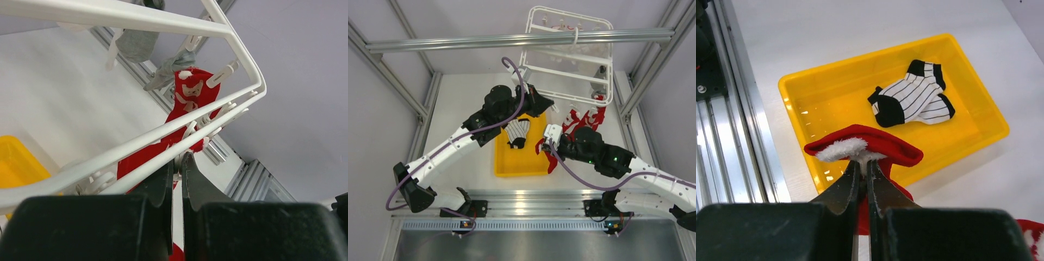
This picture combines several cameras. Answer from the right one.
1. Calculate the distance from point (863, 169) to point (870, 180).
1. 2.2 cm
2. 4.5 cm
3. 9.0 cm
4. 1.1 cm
1
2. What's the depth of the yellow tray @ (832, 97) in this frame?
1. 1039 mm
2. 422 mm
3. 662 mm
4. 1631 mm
2
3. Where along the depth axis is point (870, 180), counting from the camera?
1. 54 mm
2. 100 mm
2
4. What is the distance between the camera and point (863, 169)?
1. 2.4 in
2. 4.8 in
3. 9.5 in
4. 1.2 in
2
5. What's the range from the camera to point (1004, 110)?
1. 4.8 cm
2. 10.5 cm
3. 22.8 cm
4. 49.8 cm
4
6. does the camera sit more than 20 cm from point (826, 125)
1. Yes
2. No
1
